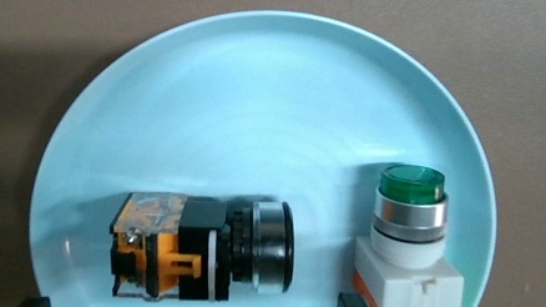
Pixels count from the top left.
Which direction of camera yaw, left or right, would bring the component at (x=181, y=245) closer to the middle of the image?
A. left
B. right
A
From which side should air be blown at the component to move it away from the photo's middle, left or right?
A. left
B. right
B
